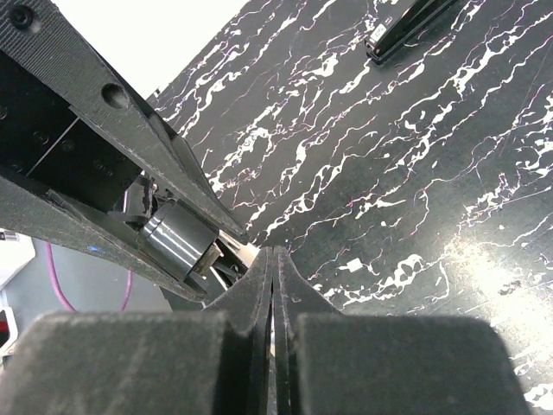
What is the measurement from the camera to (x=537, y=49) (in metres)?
0.393

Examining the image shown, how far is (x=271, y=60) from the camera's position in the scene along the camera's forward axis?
56.3 cm

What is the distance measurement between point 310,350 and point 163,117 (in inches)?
26.71

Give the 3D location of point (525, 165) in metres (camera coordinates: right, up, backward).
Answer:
(0.277, 0.050, -0.372)

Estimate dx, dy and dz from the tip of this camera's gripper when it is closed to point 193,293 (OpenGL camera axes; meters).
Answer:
(-0.035, -0.016, 0.002)

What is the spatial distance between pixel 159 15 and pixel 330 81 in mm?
344

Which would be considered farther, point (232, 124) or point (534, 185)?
point (232, 124)

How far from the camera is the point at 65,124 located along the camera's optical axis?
0.145m

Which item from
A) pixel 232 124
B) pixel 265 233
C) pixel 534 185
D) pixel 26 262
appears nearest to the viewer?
pixel 534 185

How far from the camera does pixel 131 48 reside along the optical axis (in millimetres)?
626

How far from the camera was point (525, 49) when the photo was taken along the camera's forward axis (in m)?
0.399

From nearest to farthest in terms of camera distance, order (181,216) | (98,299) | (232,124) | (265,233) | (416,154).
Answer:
1. (181,216)
2. (416,154)
3. (265,233)
4. (232,124)
5. (98,299)

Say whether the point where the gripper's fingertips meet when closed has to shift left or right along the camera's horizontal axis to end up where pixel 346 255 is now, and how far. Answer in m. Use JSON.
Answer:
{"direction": "right", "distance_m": 0.090}

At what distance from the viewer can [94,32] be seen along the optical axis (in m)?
0.572

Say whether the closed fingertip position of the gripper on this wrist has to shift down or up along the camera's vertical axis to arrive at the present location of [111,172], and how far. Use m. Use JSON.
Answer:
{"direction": "up", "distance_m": 0.040}

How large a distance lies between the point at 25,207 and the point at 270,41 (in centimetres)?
54.1

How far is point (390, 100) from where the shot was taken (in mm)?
458

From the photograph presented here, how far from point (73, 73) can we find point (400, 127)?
405mm

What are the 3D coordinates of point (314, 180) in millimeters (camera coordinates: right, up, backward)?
(52, 43, -480)

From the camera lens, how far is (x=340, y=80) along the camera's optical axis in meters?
0.498

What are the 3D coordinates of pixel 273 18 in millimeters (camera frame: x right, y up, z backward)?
(-6, 332, -581)

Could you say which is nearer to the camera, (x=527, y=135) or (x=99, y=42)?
(x=527, y=135)

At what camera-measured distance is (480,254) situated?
1.222 feet

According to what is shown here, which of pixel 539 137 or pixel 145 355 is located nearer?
pixel 145 355

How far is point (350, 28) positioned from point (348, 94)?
0.113m

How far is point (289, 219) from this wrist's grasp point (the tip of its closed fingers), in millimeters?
335

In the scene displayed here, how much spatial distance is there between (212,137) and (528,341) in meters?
0.507
